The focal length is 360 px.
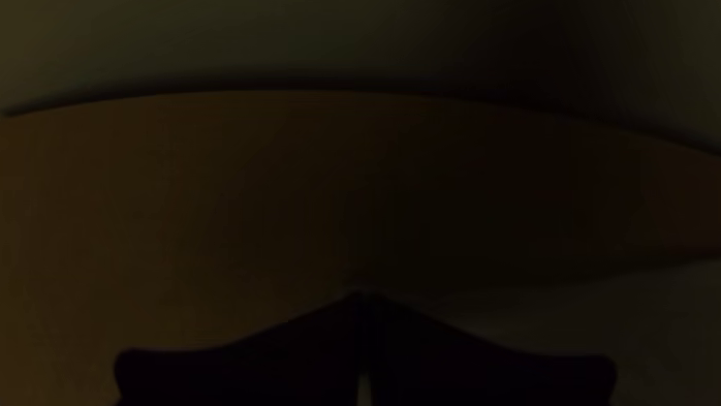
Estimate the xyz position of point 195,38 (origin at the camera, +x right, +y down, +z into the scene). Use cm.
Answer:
(-8.2, -8.2, 15.0)

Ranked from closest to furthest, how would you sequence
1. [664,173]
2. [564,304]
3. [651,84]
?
1. [564,304]
2. [664,173]
3. [651,84]

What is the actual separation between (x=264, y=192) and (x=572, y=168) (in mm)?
128

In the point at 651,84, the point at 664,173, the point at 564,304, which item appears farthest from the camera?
the point at 651,84

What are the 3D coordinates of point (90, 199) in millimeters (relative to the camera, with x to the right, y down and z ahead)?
(-123, -2, 129)

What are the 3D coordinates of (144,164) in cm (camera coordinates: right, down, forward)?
(-9.5, -1.7, 13.5)

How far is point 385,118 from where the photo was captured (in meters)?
0.148

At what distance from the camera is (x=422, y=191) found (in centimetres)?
13.1

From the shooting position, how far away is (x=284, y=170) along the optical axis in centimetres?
13.8

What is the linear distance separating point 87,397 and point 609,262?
22.5 cm

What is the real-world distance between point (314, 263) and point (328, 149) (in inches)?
1.82

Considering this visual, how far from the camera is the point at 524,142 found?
13.9cm

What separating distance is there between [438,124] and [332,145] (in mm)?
46

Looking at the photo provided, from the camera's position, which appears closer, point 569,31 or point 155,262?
point 155,262

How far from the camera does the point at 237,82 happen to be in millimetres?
166

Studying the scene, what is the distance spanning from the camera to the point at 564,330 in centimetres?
11.1

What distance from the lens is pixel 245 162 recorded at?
13.8 cm

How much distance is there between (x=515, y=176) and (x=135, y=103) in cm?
17.8

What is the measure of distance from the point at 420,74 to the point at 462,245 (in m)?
0.097

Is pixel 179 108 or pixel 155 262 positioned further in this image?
pixel 179 108

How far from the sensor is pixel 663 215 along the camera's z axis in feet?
0.427

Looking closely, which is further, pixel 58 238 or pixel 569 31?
pixel 569 31

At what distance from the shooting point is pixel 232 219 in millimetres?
129
